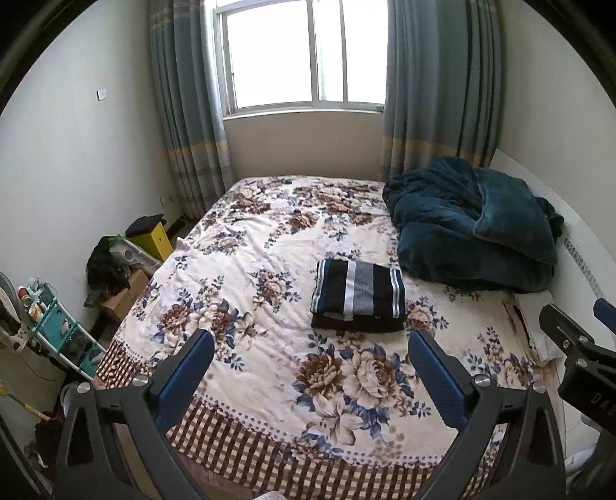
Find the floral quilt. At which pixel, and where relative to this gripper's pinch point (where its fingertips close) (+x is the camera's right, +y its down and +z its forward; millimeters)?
[246,346], offset (-197, 246, 538)

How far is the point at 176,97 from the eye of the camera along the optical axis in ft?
4.278

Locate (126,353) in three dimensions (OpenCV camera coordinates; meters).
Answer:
(-0.677, 0.358, 0.606)

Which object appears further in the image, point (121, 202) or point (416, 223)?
point (121, 202)

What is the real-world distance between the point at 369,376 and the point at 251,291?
50.9cm

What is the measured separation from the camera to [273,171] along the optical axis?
6.087ft

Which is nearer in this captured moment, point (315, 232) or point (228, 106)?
point (315, 232)

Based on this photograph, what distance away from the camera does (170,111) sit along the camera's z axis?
1.365m

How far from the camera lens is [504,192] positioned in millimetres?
745

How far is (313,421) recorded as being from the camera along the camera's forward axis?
1.615 feet

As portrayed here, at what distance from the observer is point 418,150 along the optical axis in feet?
4.638

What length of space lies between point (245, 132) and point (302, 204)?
903 mm

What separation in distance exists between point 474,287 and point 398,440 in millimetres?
674

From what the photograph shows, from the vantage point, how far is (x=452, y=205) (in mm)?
878

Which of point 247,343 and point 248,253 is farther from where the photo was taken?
point 248,253

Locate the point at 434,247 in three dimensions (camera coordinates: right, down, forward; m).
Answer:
(0.476, -0.030, 0.812)

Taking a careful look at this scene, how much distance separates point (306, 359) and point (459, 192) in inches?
36.62

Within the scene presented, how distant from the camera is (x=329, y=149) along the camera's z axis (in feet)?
5.412
